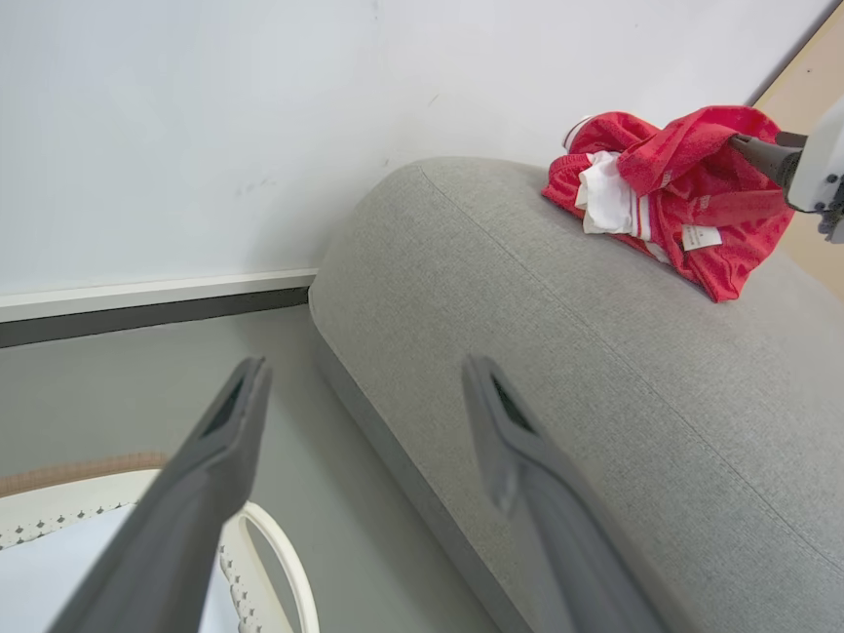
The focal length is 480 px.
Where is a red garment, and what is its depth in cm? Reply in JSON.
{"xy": [702, 186], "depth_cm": 42.9}
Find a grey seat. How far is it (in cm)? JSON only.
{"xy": [702, 398], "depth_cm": 35.6}
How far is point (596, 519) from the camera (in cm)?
6.7
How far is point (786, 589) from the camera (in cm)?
30.9
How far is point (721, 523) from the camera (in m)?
0.324
